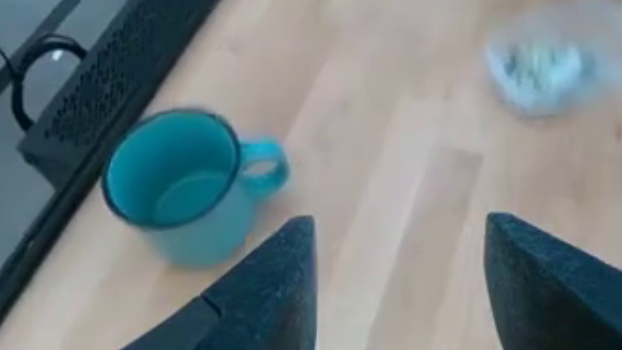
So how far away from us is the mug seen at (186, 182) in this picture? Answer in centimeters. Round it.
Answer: Roughly 55 centimeters.
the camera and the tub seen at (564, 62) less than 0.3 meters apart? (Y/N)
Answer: N
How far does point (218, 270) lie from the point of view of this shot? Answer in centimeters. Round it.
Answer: Somewhere near 54 centimeters.
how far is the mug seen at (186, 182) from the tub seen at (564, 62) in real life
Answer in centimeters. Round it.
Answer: Looks like 38 centimeters.
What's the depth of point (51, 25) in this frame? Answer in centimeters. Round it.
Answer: Estimated at 193 centimeters.
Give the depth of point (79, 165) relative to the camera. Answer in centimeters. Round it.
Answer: The camera is 59 centimeters from point (79, 165).
